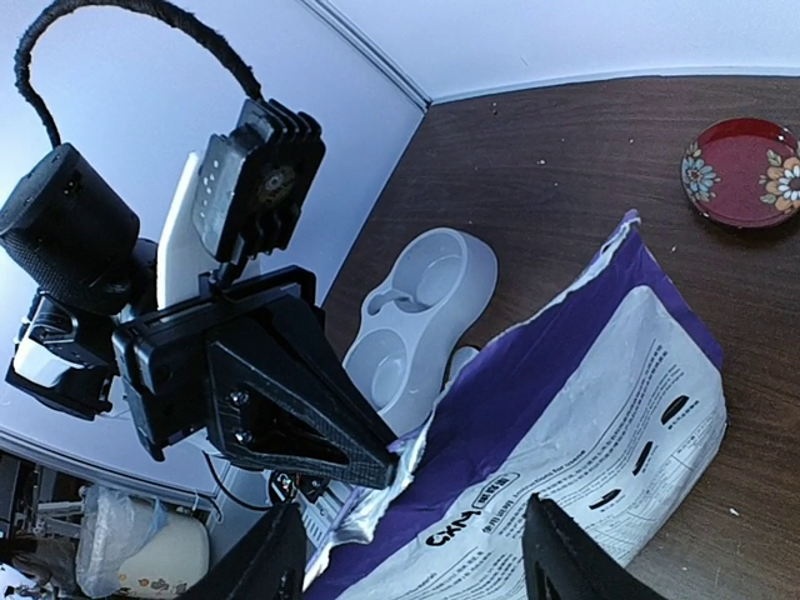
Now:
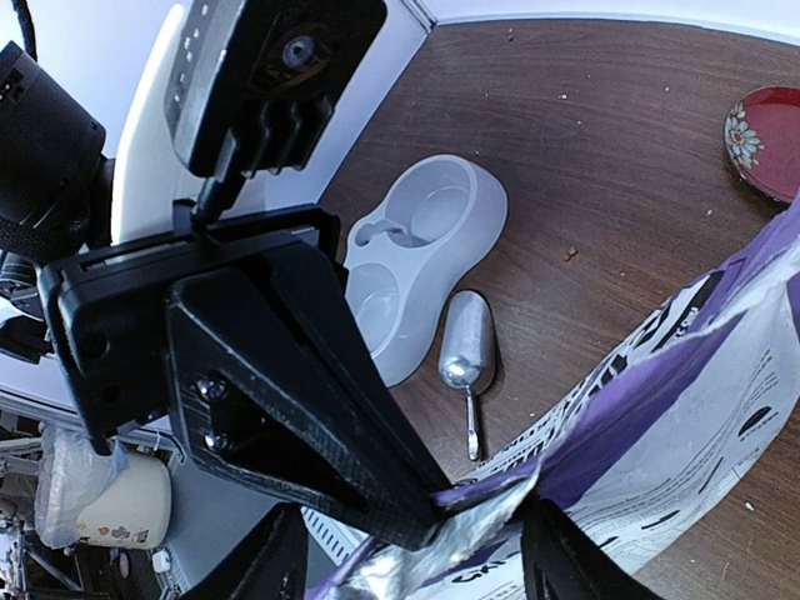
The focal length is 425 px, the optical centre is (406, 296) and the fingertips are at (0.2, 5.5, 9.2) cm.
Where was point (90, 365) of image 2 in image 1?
[160, 387]
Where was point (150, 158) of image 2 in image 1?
[183, 249]
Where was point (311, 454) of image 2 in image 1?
[309, 435]
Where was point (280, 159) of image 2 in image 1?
[271, 245]
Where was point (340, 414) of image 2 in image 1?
[324, 400]
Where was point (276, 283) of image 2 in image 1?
[276, 324]
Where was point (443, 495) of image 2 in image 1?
[392, 444]
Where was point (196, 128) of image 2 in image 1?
[219, 235]
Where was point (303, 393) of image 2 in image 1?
[300, 389]
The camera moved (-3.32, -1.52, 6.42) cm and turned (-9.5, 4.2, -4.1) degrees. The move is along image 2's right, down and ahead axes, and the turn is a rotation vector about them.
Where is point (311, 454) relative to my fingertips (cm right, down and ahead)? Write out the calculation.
Same point in image 1: (309, 435)
Lens distortion: small
Corrected for the turn = (309, 435) rotated by (9.5, -4.2, 4.1) degrees = (273, 354)
Shift in y = 354 - 454 = -100 px
Pixels from centre = 354 - 296 = 58 px
Depth = (focal length * move down - pixels from centre * move ahead) / shift = (425 * (-1.52) - 58 * 6.42) / (-100) = (-646 - 372.36) / (-100) = -1018.36 / (-100) = 10.2 cm
Right of the camera: about -2.4 cm
Down from the camera: about 4.0 cm
Offset = (right, down, depth) - fingertips = (-2.4, 4.0, 10.2) - (0.2, 5.5, 9.2) = (-2.6, -1.5, 1.0) cm
Between the fingers? maybe
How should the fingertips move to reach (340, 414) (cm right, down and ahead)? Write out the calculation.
Same point in image 1: (324, 400)
Lens distortion: small
Corrected for the turn = (324, 400) rotated by (9.5, -4.2, 4.1) degrees = (289, 322)
Shift in y = 322 - 414 = -92 px
Pixels from centre = 322 - 296 = 26 px
Depth = (focal length * move down - pixels from centre * move ahead) / shift = (425 * (-1.52) - 26 * 6.42) / (-92) = (-646 - 166.92) / (-92) = -812.92 / (-92) = 8.8 cm
Right of the camera = (x - centre x) * depth / focal length = (340 - 406) * 8.8 / 425 = -1.4 cm
Down from the camera = (y - centre y) * depth / focal length = (414 - 296) * 8.8 / 425 = 2.4 cm
Offset = (right, down, depth) - fingertips = (-1.4, 2.4, 8.8) - (0.2, 5.5, 9.2) = (-1.6, -3.1, -0.4) cm
Between the fingers? no
